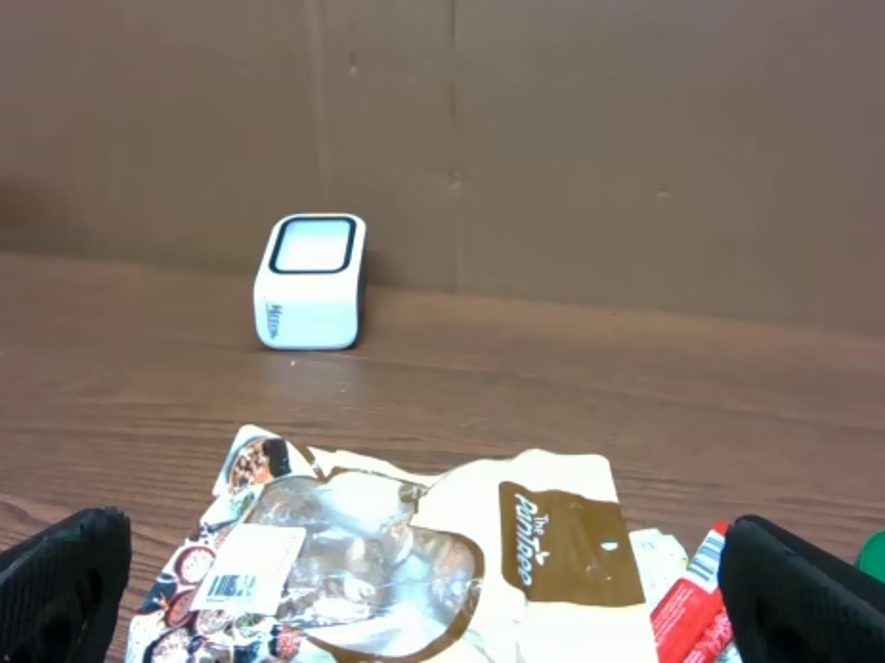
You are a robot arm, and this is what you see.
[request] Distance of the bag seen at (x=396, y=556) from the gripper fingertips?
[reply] 22.3cm
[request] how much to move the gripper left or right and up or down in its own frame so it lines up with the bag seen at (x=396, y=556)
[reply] left: 1.6cm and down: 16.1cm
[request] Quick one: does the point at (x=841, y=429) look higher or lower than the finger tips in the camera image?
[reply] higher
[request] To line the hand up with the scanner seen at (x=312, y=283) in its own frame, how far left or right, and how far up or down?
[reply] left: 9.9cm and down: 12.2cm
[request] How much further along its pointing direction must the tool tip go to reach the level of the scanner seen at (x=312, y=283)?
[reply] 41.7cm
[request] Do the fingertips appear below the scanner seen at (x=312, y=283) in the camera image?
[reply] yes
